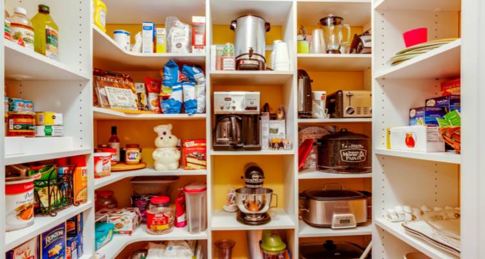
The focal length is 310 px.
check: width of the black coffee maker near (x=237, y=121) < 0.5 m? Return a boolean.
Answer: True
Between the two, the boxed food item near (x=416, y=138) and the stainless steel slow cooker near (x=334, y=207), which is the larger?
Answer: The stainless steel slow cooker.
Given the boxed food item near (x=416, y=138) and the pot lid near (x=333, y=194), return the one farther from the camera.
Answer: The pot lid.
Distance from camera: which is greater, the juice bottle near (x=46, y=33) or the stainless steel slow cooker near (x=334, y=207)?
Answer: The stainless steel slow cooker.
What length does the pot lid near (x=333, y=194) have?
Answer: 0.40 m.
